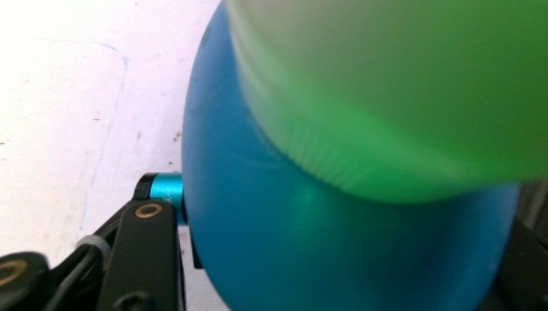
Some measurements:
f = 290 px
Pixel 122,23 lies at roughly 0.270 m from the camera.
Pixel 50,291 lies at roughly 0.057 m from the camera.
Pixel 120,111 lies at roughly 0.238 m from the camera.
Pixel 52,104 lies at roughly 0.238 m from the camera.
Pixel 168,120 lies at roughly 0.237 m from the camera.
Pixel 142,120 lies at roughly 0.236 m from the camera.
